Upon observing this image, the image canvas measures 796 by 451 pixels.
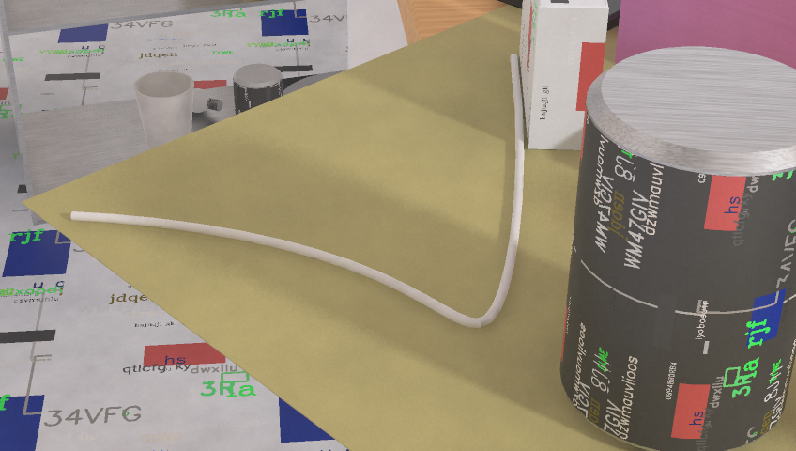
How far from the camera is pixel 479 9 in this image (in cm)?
71.7

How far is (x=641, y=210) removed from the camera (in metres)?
0.389

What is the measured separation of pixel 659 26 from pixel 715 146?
0.273m

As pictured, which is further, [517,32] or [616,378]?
[517,32]

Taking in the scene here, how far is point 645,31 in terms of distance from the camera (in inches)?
25.40

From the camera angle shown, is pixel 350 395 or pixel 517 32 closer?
pixel 350 395

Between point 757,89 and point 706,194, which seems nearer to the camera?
point 706,194

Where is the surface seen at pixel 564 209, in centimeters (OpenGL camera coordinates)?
(6.7, 0.7, -55.5)

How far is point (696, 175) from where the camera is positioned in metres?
0.375

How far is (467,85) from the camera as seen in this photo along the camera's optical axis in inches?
25.38

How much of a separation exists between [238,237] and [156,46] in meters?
1.747

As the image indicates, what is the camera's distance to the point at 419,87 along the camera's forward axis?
64.2 centimetres

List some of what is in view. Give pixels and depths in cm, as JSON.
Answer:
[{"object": "can", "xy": [684, 251], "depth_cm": 38.8}]

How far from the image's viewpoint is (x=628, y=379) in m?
0.420

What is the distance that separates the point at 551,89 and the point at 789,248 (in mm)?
201

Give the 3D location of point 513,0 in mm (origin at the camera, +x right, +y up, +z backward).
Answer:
(60, 117, -716)

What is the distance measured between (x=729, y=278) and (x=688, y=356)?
0.030 m

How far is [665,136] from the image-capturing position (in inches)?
14.98
